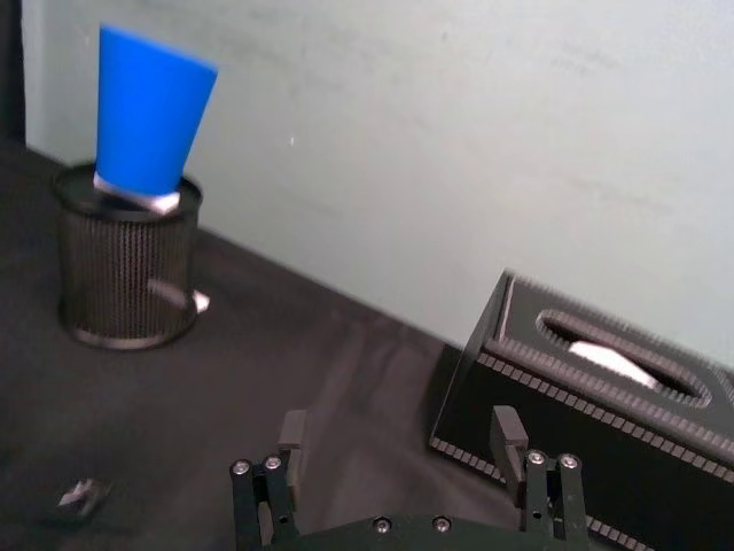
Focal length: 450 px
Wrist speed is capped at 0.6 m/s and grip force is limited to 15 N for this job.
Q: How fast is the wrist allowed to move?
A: Up to 0.6 m/s
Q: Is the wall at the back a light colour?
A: Yes, it's pale grey
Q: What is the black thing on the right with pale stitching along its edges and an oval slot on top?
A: A tissue box
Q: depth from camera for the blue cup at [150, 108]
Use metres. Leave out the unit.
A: 0.240
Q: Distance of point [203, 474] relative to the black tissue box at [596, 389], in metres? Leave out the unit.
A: 0.220
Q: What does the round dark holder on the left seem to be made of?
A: Black metal mesh
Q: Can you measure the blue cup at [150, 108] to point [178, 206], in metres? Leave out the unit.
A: 0.059
